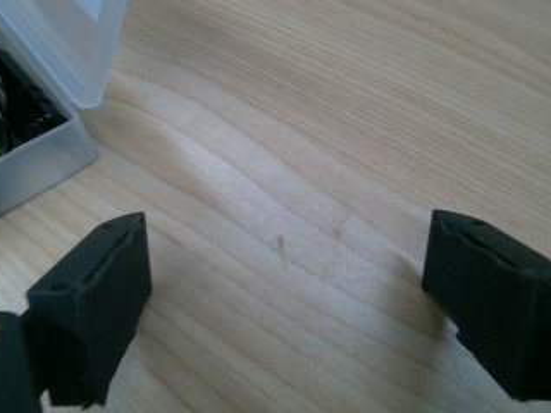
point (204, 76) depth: 0.14 meters
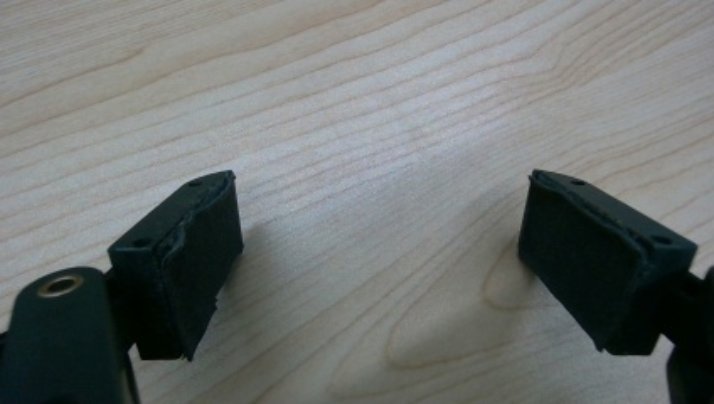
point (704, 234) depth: 0.10 meters
